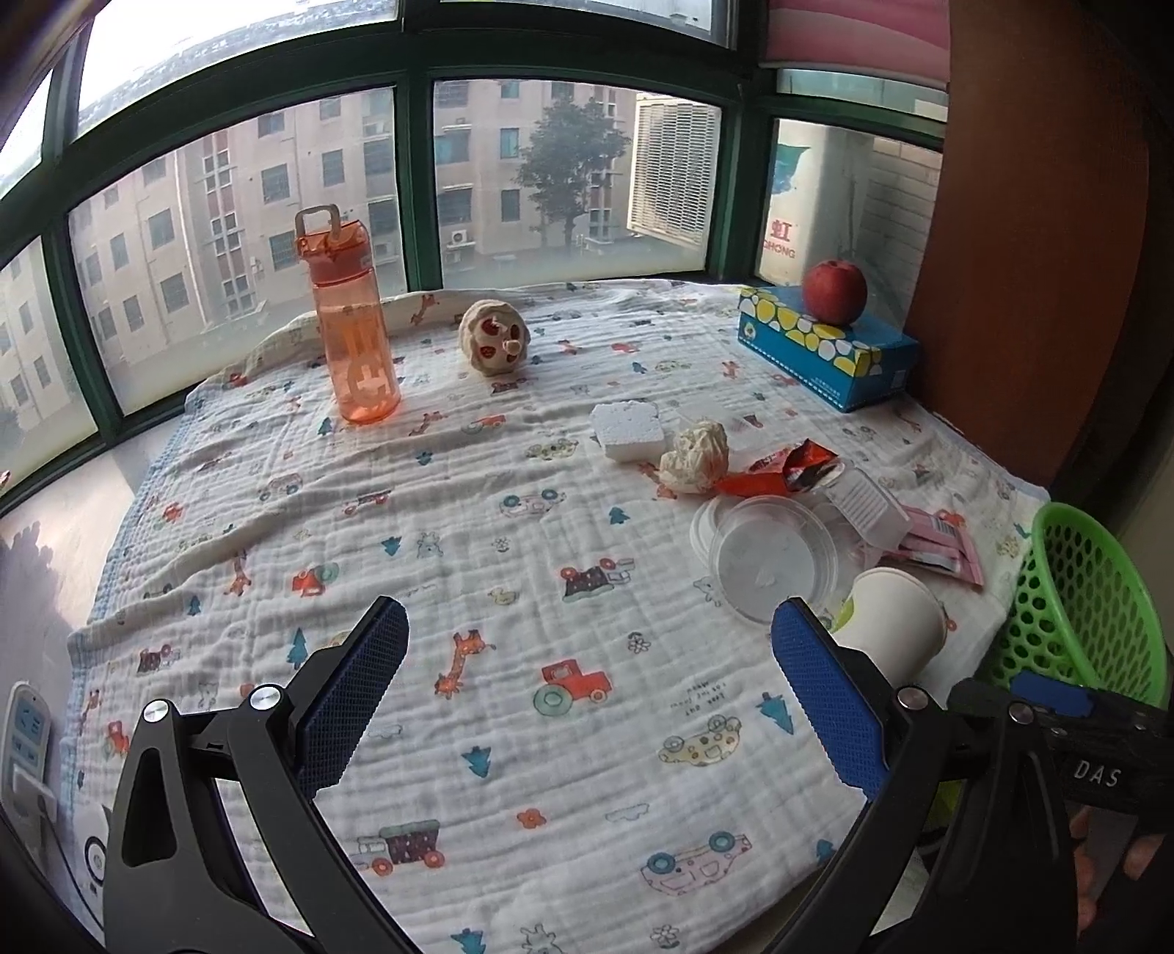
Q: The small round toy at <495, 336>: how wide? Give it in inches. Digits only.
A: 3
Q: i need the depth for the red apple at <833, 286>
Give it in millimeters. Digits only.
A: 454
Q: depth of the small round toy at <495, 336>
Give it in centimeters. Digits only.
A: 48
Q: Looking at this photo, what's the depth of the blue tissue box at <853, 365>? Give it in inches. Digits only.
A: 17
